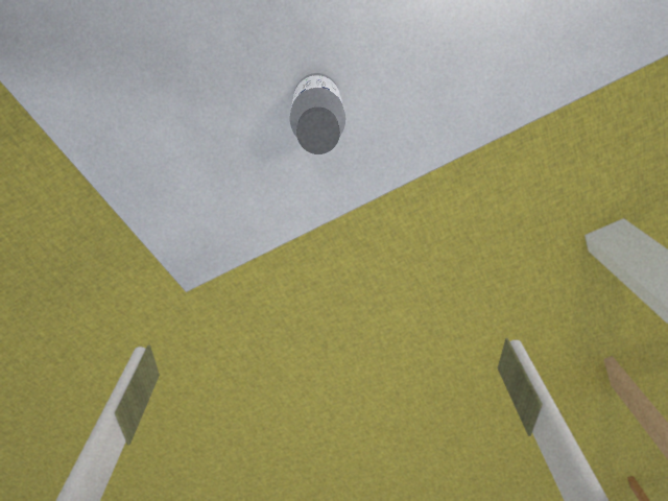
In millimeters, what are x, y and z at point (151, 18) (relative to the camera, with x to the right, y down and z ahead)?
(-155, -198, 366)

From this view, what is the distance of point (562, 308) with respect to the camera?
5.799ft

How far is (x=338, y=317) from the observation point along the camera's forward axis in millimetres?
1745

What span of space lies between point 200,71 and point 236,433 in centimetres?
202.0

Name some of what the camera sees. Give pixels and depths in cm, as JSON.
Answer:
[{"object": "bottle", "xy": [317, 114], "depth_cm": 28.9}]

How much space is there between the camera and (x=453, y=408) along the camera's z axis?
205.2 cm

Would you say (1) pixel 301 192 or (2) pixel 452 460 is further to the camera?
(2) pixel 452 460

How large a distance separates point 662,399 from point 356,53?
2475 millimetres

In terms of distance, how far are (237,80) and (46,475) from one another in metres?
2.601

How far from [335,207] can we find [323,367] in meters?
1.528

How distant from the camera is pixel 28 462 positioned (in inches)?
83.74

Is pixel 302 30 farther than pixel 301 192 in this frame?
No

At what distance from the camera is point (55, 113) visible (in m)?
0.402

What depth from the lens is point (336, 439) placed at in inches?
84.03

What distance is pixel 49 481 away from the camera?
2.210m

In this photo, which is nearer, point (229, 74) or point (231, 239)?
point (229, 74)

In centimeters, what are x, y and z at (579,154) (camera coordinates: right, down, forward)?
(82.1, -31.9, 143.6)

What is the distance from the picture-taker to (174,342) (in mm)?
1776
